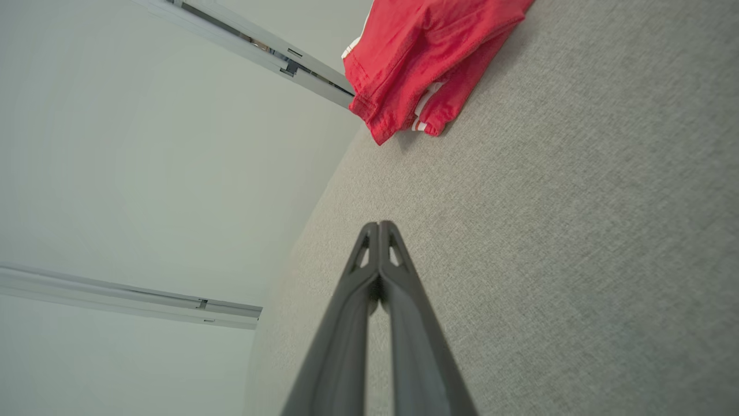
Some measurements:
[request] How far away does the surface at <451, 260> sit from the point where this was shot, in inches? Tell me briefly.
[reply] The surface at <451, 260> appears at a camera distance of 8.0 inches.
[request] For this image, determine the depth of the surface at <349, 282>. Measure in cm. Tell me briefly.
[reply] The range from the camera to the surface at <349, 282> is 7.8 centimetres.
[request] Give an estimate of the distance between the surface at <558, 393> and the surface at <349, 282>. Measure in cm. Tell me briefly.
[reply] Between the surface at <558, 393> and the surface at <349, 282>, the distance is 13.3 centimetres.
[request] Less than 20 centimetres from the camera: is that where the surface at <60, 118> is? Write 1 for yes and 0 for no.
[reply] 0
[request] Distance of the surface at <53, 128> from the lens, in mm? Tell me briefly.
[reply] The surface at <53, 128> sits 604 millimetres from the camera.
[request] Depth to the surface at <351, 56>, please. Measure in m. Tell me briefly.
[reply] The distance between the lens and the surface at <351, 56> is 0.324 metres.
